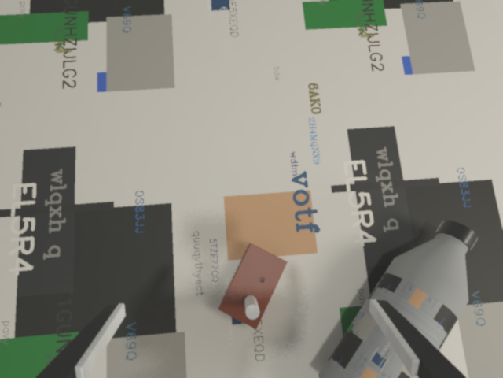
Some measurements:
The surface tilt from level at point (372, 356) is 36 deg.
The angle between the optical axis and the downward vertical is 10 deg.
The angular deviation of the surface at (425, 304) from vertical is 75 deg.
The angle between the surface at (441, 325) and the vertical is 71 deg.
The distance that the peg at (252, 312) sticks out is 4.7 centimeters.
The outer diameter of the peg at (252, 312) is 1.1 centimeters.
